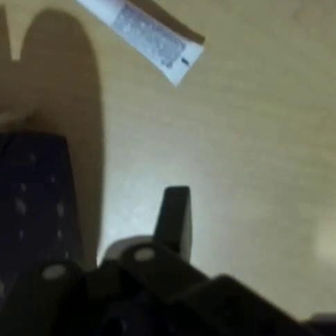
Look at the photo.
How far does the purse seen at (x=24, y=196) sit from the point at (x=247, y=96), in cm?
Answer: Looks like 12.9 cm.
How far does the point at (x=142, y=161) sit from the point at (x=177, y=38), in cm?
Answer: Looks like 7.7 cm.
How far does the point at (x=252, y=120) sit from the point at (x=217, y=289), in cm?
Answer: Looks like 20.4 cm.
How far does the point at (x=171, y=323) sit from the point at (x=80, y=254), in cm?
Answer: Looks like 22.3 cm.
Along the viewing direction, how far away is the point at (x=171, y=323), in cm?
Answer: About 9.8 cm.
